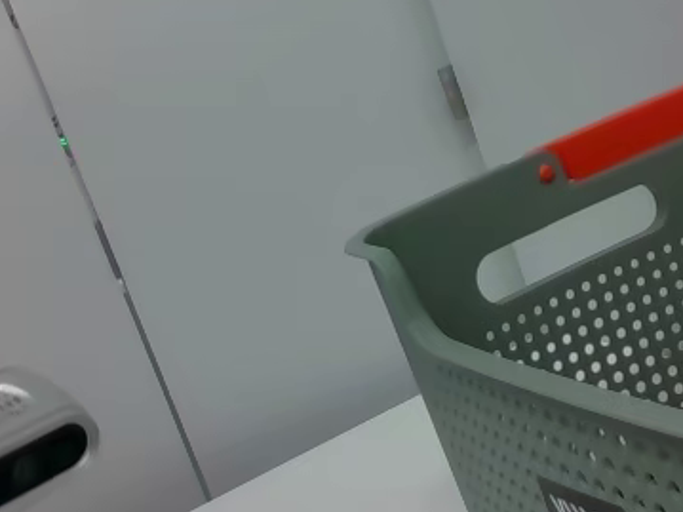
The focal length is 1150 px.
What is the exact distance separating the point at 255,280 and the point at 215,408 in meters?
0.10

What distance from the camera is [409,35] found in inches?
35.09

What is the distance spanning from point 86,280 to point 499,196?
0.39 meters

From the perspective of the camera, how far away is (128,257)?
0.86 meters

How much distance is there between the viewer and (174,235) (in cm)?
86.8

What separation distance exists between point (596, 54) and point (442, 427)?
1.110 feet

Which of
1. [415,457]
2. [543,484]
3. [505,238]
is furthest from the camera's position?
[415,457]

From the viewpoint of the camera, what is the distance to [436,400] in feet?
1.64

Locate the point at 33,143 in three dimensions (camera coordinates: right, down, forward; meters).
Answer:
(-0.220, -0.081, 0.830)

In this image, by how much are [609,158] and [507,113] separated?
0.898 feet

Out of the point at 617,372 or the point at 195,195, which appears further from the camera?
the point at 195,195

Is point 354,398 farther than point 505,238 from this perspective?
Yes

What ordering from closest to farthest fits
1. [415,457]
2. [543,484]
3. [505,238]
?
[543,484], [505,238], [415,457]

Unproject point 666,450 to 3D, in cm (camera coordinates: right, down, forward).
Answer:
(9.3, 5.5, 33.2)

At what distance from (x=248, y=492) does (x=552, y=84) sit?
1.197ft

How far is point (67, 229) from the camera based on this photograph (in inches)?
33.30

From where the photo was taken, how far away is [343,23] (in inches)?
34.49

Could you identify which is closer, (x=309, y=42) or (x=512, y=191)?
(x=512, y=191)

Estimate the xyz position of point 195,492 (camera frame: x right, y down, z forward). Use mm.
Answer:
(-113, 182, 905)

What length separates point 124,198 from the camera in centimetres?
85.3

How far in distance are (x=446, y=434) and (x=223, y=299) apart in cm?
40.3

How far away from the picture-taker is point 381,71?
890 mm

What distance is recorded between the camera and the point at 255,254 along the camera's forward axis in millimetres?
888
